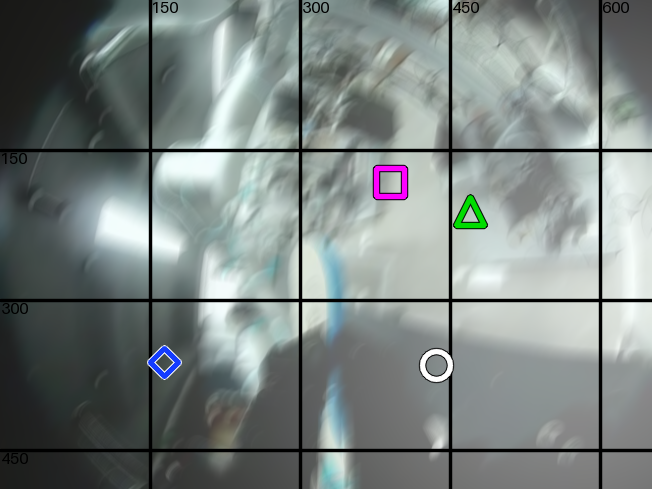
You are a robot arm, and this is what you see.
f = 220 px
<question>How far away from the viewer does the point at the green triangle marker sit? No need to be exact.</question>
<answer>1.0 meters</answer>
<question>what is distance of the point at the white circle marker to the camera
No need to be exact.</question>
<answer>0.3 meters</answer>
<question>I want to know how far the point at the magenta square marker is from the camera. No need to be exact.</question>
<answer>1.9 meters</answer>
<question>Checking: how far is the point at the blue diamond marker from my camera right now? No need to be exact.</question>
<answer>3.4 meters</answer>
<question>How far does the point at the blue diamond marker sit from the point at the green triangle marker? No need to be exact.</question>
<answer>6.0 meters</answer>
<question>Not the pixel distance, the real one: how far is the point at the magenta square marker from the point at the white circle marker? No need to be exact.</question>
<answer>1.8 meters</answer>
